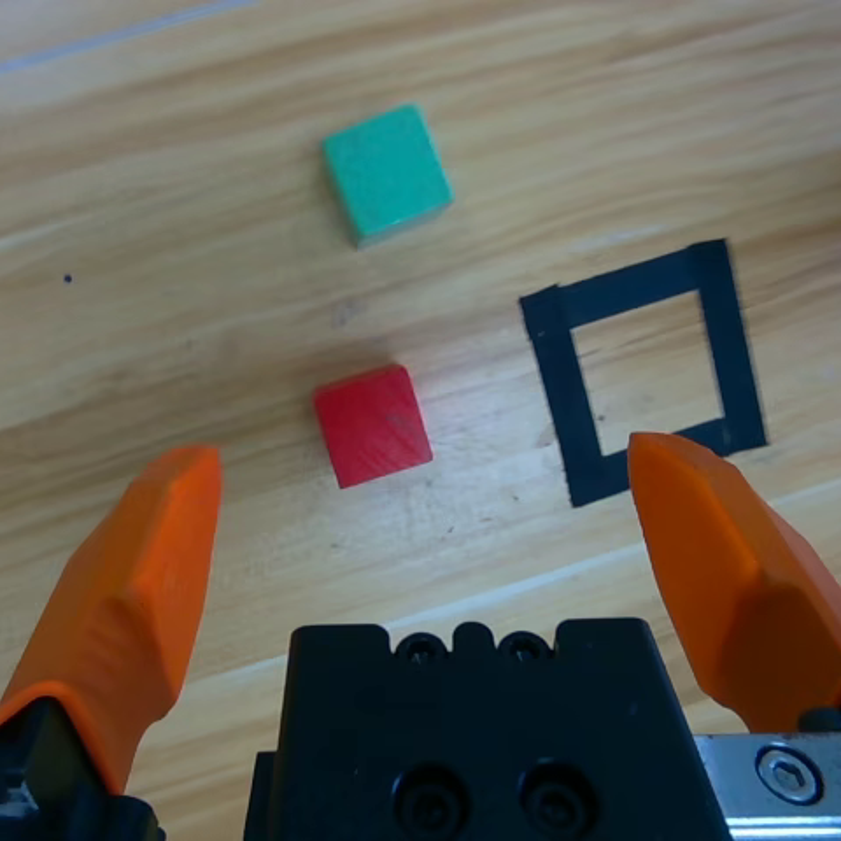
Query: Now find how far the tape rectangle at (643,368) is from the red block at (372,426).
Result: Around 13.8 cm
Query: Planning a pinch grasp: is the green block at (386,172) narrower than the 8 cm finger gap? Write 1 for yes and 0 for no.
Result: 1
